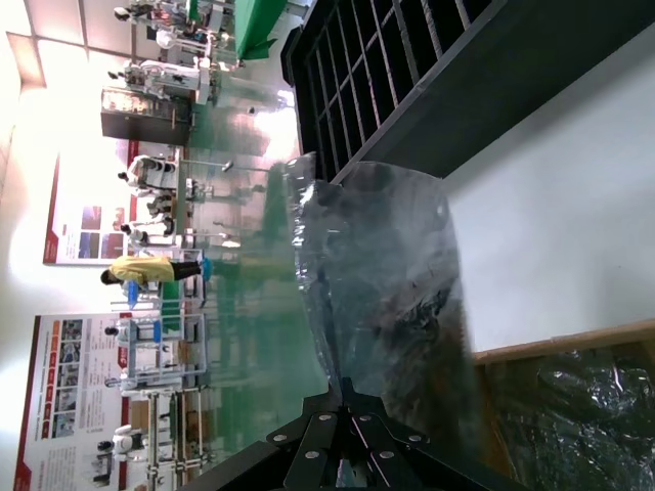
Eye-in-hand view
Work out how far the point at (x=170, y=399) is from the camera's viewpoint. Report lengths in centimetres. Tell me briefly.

Along the camera's viewing axis, the point at (x=170, y=399) is 595.3cm out.

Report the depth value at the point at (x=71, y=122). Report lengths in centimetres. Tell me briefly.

The camera sees the point at (x=71, y=122) at a depth of 678.2cm.

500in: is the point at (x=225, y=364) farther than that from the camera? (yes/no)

no

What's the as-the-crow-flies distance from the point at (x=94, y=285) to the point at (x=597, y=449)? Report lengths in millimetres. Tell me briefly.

The point at (x=94, y=285) and the point at (x=597, y=449) are 7231mm apart.

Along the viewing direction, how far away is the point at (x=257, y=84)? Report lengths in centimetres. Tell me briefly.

From the viewpoint of this photo, the point at (x=257, y=84) is 436.1cm away.

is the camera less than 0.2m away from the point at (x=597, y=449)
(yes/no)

no

